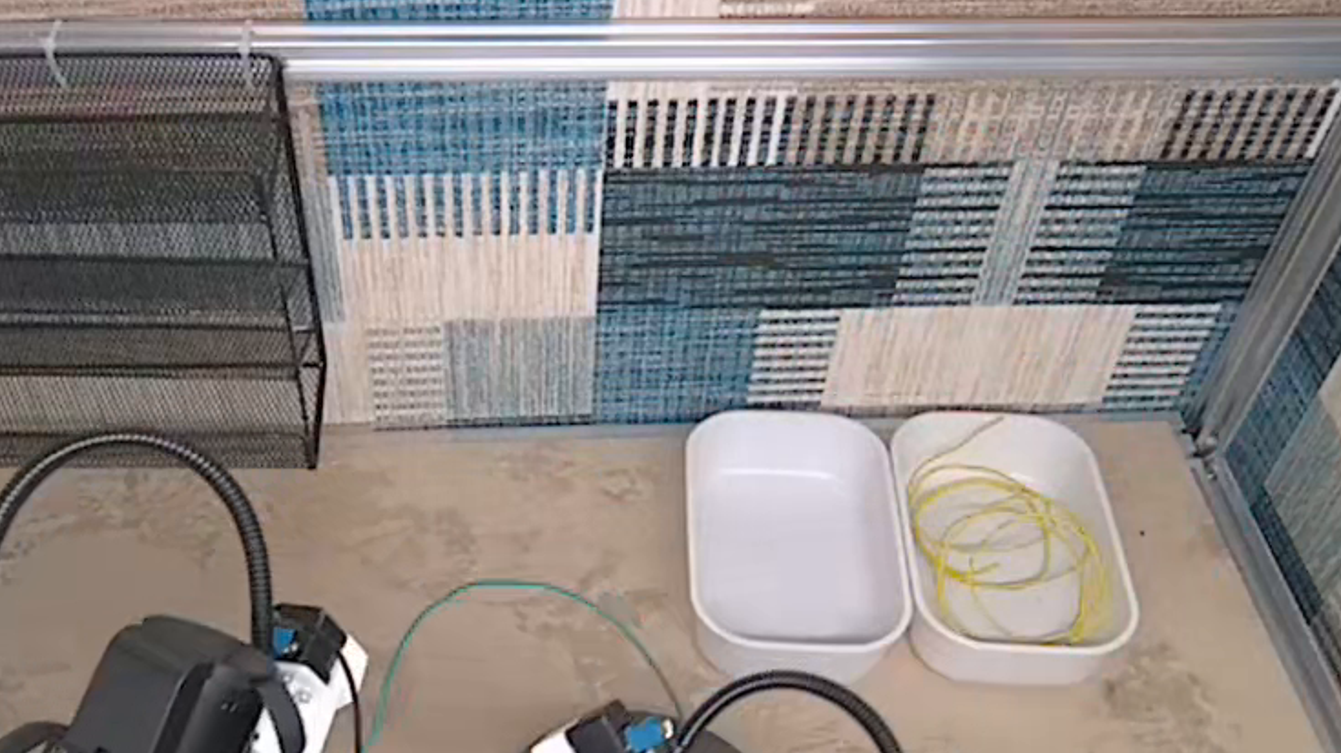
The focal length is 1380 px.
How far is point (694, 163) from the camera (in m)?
1.084
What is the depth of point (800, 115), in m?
1.056
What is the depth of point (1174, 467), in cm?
122.9
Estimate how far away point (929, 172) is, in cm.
109.8
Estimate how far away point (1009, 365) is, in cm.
125.3
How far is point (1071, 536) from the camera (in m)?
1.123
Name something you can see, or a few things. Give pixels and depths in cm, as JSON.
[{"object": "yellow cable", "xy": [1009, 562], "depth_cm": 113.8}, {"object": "black wire mesh shelf", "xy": [26, 261], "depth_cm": 112.7}]
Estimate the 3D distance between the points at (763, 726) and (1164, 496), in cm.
45.4
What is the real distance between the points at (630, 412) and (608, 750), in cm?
64.5
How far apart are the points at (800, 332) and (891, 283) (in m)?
0.087
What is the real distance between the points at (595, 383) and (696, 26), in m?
0.350
